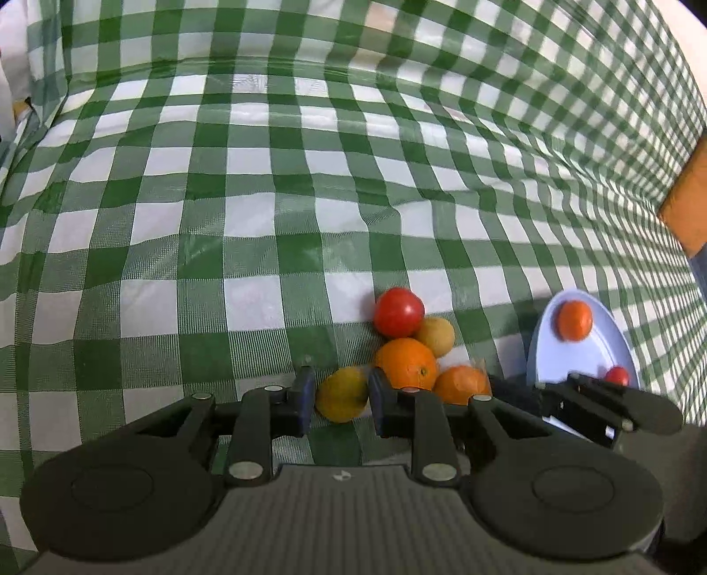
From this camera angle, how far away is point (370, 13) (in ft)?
0.803

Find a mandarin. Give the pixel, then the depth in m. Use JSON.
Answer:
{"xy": [573, 320], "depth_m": 0.232}

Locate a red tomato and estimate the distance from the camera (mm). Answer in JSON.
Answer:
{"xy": [399, 311], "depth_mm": 188}

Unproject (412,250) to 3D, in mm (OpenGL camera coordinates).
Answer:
(48, 32, -232)

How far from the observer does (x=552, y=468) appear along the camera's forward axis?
51 millimetres

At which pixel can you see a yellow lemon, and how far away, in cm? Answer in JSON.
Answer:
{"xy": [343, 394], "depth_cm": 14.8}

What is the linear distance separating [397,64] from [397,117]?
85 millimetres

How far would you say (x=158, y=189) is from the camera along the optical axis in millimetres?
184

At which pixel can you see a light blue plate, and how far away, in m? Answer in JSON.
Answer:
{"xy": [588, 350], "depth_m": 0.254}

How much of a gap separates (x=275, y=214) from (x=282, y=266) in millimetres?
37

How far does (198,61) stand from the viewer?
0.240 metres

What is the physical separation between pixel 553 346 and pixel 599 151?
19.49 inches

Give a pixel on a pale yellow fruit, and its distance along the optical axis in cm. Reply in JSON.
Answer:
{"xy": [436, 336], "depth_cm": 19.3}

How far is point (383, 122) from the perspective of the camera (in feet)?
0.926

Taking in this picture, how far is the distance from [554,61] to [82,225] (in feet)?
1.845

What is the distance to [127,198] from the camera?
0.174 metres

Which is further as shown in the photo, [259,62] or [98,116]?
[259,62]

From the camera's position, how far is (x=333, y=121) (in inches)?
10.41

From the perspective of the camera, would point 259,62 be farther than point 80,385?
Yes

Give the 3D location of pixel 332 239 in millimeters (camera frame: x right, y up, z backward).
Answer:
(-9, 36, -210)

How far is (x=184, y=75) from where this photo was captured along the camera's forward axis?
24.1 cm

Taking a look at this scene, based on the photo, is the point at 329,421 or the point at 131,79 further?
the point at 131,79

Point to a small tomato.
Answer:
(617,376)
